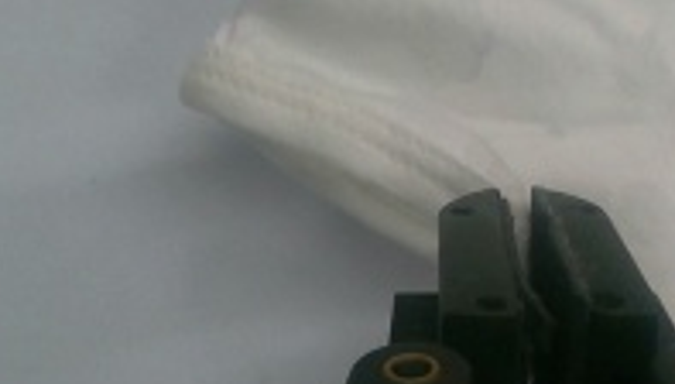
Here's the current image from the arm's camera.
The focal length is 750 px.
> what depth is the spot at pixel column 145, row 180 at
13.8 centimetres
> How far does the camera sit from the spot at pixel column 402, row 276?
12.9 centimetres
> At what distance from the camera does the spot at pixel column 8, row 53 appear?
14.3 centimetres
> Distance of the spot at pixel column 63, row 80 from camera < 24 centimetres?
yep
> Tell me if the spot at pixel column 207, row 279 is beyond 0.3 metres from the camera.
nope
